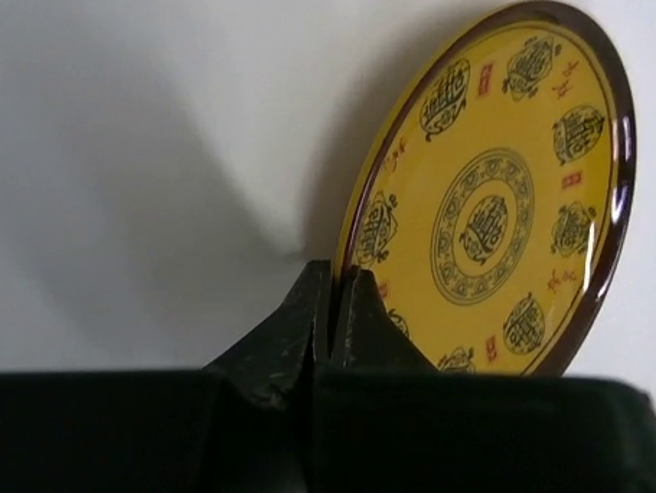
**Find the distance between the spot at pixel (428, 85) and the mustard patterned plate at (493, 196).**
Approximately 48 mm.

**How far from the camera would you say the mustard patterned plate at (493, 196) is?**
The depth is 181 mm.

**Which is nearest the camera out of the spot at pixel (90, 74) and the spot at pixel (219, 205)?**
It's the spot at pixel (90, 74).

